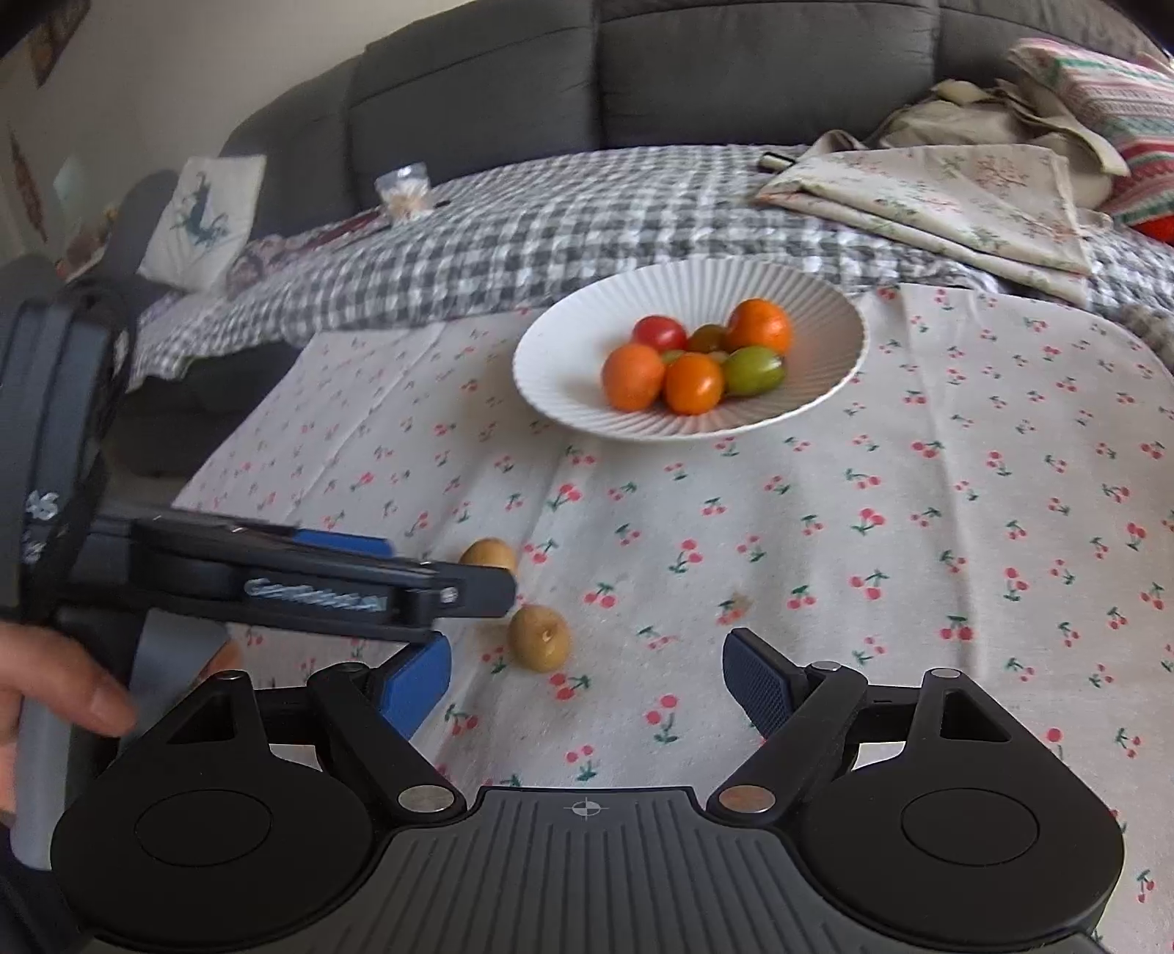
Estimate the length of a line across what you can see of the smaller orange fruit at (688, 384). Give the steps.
Physical span ≈ 3.2 cm
Edge pixels: (664, 384), (723, 384)
Apparent span = 723 − 664 = 59 px
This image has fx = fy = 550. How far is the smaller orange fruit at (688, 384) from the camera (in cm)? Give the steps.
Distance = focal length × physical span / apparent span = 550 × 3.2 / 59 = 29.8 cm
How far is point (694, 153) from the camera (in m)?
0.683
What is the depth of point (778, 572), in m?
0.226
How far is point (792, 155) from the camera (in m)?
0.615
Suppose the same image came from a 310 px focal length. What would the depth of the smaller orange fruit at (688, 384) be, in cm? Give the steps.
Distance = focal length × physical span / apparent span = 310 × 3.2 / 59 = 16.8 cm
